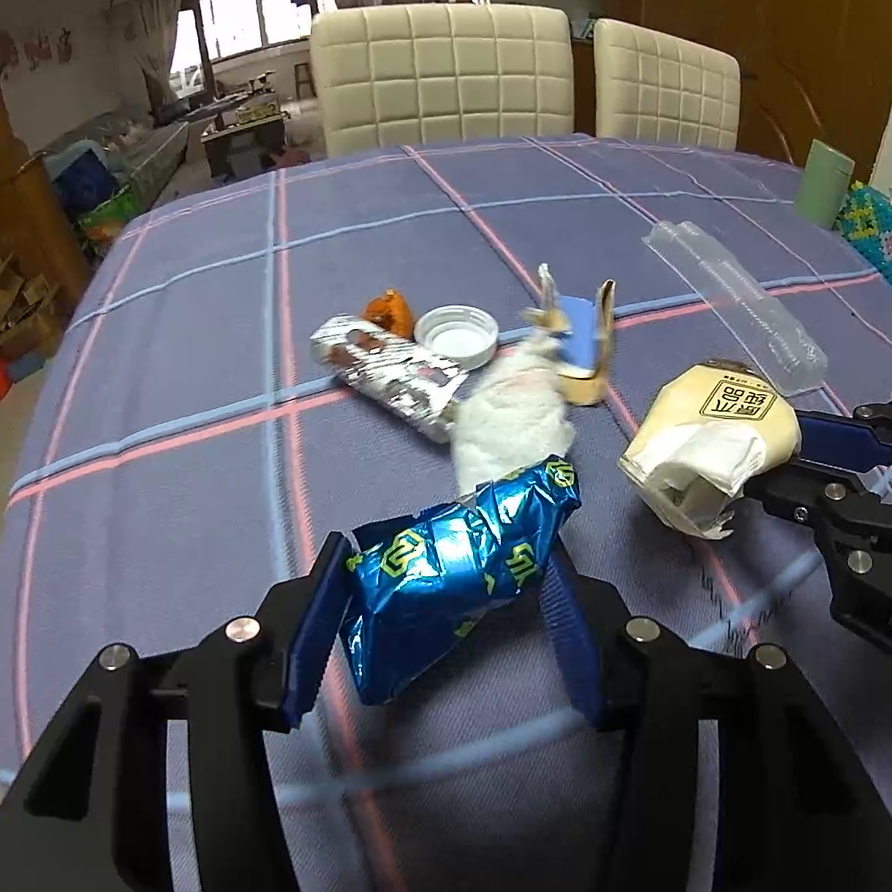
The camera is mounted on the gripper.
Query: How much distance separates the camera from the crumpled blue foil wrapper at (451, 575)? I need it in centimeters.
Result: It's roughly 10 centimeters from the lens.
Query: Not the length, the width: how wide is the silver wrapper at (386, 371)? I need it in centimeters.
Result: 3 centimeters wide.
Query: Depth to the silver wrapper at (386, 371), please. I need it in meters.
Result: I'd say 0.18 meters.
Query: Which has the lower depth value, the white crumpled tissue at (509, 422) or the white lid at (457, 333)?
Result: the white crumpled tissue
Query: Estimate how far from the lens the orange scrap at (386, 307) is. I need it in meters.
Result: Close to 0.21 meters.
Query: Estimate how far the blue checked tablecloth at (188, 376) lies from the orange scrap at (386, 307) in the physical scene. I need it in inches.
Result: About 5 inches apart.
